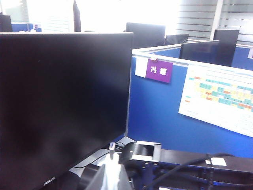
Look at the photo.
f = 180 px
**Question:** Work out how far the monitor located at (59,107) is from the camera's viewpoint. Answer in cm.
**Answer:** ~40.9 centimeters.

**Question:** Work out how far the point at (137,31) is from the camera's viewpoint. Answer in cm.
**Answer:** ~136.8 centimeters.

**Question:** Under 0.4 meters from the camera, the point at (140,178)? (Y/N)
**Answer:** Y.

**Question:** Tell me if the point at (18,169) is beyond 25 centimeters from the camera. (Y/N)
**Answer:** Y.

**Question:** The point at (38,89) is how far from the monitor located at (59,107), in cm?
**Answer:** ~7.0 centimeters.

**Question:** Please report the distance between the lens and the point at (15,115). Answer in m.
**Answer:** ~0.332 meters.

